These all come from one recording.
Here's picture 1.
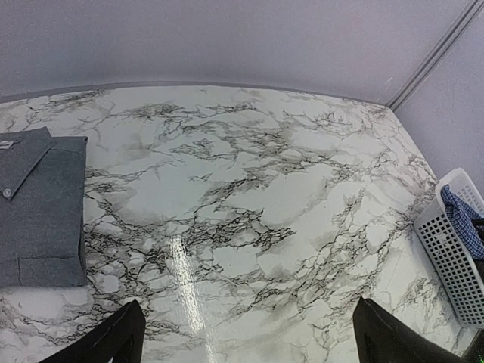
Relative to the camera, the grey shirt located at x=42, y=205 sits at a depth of 237 millimetres.
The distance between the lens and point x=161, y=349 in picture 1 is 227 millimetres.
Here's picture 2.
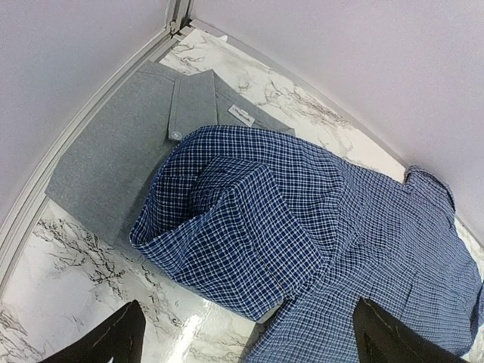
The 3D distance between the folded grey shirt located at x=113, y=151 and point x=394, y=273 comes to 421 millimetres.
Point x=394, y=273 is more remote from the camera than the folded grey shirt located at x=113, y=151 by 120 millimetres.
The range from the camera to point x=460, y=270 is 423 millimetres.
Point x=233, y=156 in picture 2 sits 255 millimetres from the camera.
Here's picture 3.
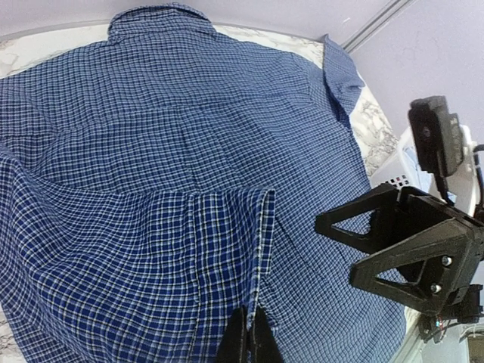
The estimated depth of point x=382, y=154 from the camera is 536 millimetres.
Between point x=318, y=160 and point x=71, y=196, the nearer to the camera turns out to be point x=71, y=196.
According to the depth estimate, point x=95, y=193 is 232 millimetres from the camera.
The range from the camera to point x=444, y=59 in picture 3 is 489 millimetres.
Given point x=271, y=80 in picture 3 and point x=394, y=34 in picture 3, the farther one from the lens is point x=394, y=34 in picture 3.
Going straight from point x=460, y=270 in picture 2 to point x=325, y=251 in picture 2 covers 452 millimetres.
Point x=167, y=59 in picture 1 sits 423 millimetres from the camera.
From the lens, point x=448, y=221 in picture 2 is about 420 millimetres away.
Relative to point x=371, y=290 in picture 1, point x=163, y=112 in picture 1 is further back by 58 millimetres.
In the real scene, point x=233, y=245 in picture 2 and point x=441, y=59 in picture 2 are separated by 368 millimetres, point to point.
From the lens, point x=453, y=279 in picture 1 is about 364 millimetres away.
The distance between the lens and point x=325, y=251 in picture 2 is 265 millimetres.
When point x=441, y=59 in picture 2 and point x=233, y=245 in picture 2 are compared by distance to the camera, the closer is point x=233, y=245 in picture 2.
